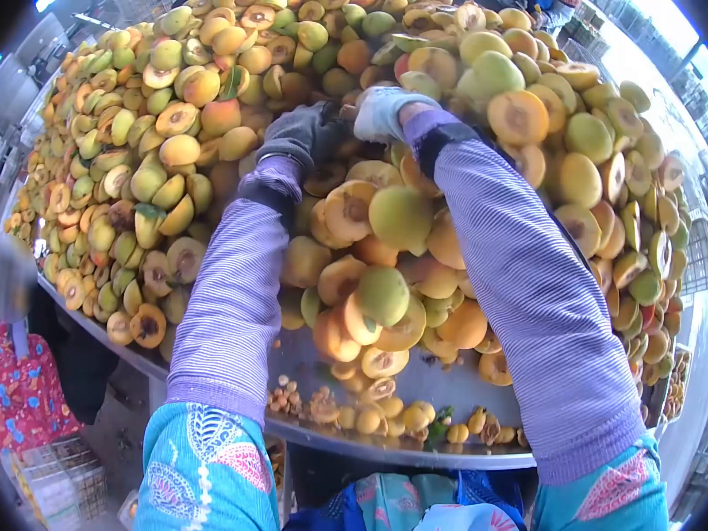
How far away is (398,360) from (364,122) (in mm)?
290

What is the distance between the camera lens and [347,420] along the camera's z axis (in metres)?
0.316

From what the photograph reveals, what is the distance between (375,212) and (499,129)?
0.542ft

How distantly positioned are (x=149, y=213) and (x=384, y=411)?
437mm

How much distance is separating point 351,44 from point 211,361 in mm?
515

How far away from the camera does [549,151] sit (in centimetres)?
23.6

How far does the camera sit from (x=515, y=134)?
223 mm

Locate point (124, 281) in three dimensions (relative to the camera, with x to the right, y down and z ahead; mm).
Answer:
(-378, 24, 327)

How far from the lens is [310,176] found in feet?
1.172

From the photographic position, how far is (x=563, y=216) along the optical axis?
21.8 cm

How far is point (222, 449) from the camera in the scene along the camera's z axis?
11.3 cm

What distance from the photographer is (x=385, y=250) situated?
296 millimetres

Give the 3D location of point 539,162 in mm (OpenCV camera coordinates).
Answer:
(185, -104, 211)

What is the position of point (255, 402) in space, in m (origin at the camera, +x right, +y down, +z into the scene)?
(-0.065, 0.090, 0.155)

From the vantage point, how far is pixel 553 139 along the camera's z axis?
0.778 ft

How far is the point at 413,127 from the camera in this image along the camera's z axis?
0.219m
